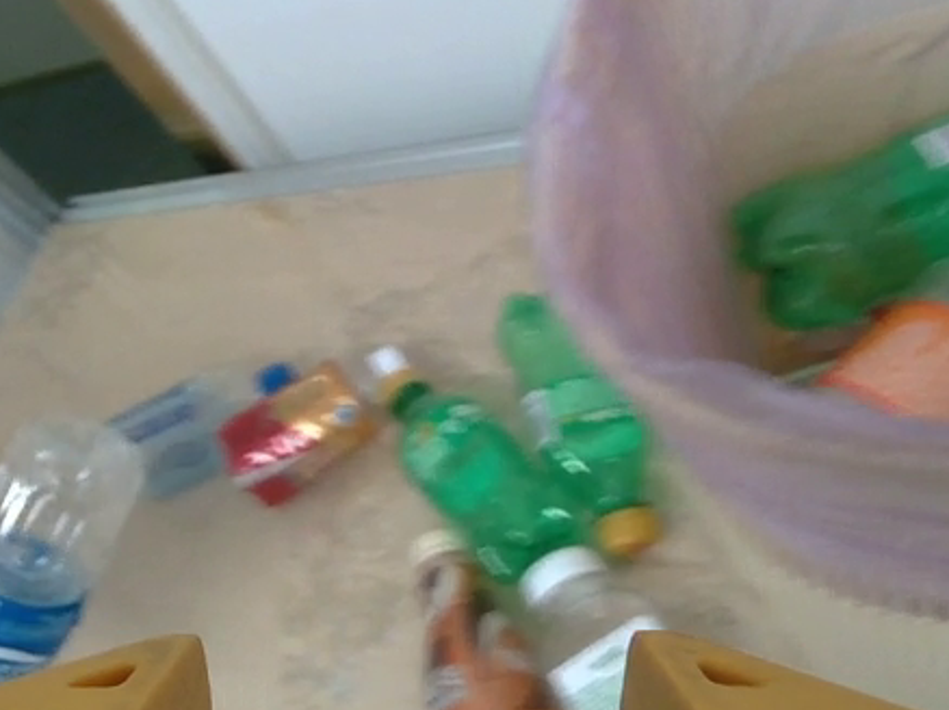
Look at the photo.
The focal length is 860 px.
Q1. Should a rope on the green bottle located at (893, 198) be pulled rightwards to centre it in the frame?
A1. no

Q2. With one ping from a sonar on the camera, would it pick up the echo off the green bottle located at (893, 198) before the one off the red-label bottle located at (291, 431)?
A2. yes

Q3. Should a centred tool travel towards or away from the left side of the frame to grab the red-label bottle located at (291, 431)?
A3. towards

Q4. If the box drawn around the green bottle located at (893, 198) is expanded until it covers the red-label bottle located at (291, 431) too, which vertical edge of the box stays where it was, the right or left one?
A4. right

